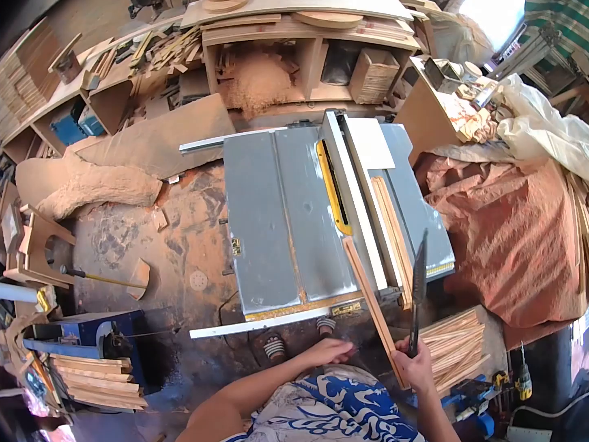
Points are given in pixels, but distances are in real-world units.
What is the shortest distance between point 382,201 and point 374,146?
0.693 ft

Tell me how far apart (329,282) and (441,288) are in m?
1.094

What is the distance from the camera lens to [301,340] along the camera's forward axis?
1.398 meters

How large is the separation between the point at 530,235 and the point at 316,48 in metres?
1.517

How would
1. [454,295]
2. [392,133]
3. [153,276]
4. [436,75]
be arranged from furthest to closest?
[153,276] > [454,295] > [436,75] > [392,133]

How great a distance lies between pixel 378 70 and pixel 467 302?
1.579m

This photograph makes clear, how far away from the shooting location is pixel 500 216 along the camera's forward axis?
85.4 centimetres

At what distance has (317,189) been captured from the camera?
2.440 ft

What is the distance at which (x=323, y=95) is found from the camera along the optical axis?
1.742 meters

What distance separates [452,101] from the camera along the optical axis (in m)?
1.019

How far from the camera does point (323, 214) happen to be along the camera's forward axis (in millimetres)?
715

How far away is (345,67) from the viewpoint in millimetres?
1613

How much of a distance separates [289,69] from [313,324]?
1.832m

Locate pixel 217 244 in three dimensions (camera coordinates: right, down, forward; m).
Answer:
(-0.518, 0.152, 1.613)

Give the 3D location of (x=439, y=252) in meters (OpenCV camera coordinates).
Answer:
(0.460, 0.101, 0.694)

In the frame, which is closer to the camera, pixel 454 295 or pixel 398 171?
pixel 398 171

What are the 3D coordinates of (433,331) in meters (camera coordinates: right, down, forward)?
(0.621, 0.509, 0.927)

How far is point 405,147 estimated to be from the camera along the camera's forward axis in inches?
32.44

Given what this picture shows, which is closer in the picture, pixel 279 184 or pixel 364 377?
pixel 364 377

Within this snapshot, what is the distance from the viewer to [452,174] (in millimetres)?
1080

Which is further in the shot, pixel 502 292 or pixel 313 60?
pixel 313 60

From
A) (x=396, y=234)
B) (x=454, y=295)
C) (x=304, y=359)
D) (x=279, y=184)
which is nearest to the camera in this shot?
(x=304, y=359)

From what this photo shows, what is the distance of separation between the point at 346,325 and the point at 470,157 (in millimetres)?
1227
